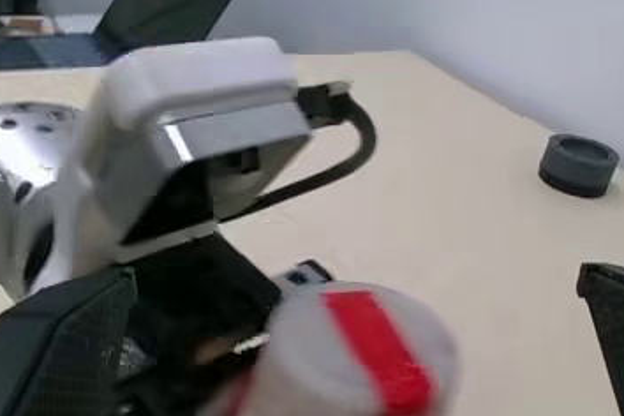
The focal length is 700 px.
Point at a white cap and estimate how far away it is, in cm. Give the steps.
Pixel: (351, 395)
Endpoints: (261, 355), (446, 412)
Size in pixels = sqrt((446 - 261)**2 + (412 - 355)**2) = 194 px
Actual size ~ 3.6 cm
Distance = focal length * actual size / size in pixels = 700 * 3.6 / 194 = 13.0 cm
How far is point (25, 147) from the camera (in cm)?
22.7
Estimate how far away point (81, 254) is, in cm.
18.3
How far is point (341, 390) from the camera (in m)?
0.121
